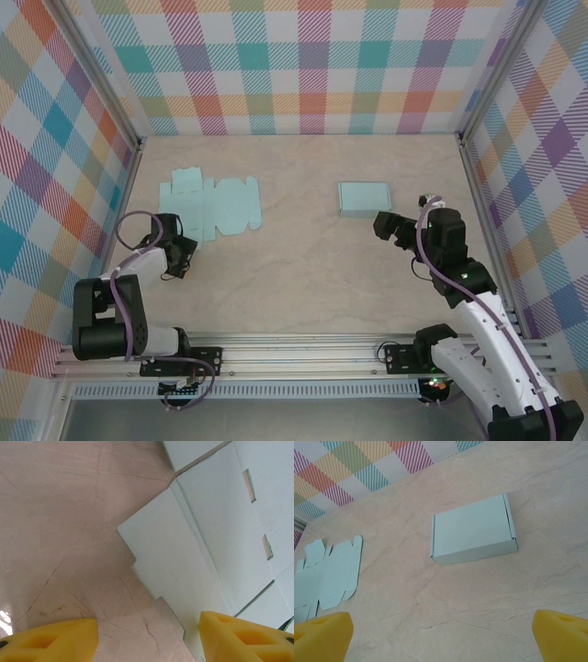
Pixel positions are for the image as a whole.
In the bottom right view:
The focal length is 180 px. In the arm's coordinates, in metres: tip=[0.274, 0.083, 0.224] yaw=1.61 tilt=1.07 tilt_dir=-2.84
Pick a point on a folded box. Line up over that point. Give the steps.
Folded box: at (472, 531)
Spot straight below the gripper: (505, 646)
Gap right in the picture ≈ -0.016 m
Gap up in the picture ≈ 0.183 m
Picture right, in the arm's axes = (cos(yaw), sin(yaw)) = (cos(1.61), sin(1.61)) = (-0.039, 0.999)
Picture up, in the arm's axes = (-sin(yaw), cos(yaw)) = (-0.999, -0.039)
Move = gap right · picture right + gap up · picture up = -0.016 · (-0.039, 0.999) + 0.183 · (-0.999, -0.039) = (-0.182, -0.023) m
Goal = tip + move = (0.274, 0.083) + (-0.182, -0.023) = (0.092, 0.060) m
Length of the move = √((-0.182)² + (-0.023)²) = 0.183 m
Lined up already (within 0.02 m)? 0.183 ≥ 0.02, so no
